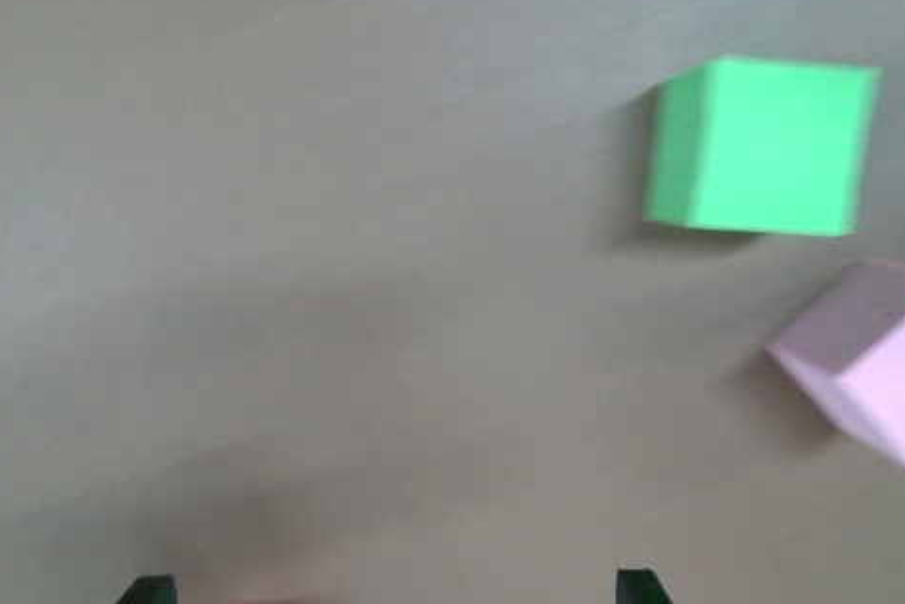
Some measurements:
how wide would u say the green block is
~7.9cm.
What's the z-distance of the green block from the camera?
~27.5cm.
